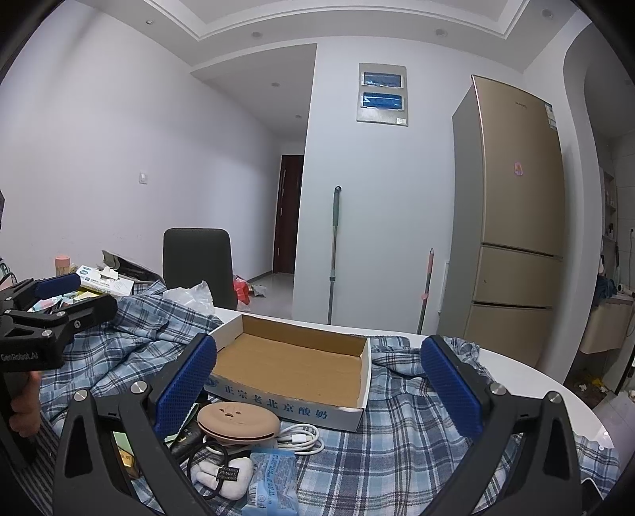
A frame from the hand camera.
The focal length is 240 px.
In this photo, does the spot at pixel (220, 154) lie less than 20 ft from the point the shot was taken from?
yes

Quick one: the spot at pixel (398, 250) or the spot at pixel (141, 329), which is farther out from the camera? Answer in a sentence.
Checking the spot at pixel (141, 329) against the spot at pixel (398, 250), the farther from the camera turns out to be the spot at pixel (398, 250).

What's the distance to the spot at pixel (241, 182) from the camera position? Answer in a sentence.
The camera is separated from the spot at pixel (241, 182) by 9.9 ft.

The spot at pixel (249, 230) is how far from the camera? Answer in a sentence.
From the viewpoint of this photo, the spot at pixel (249, 230) is 11.2 ft away.

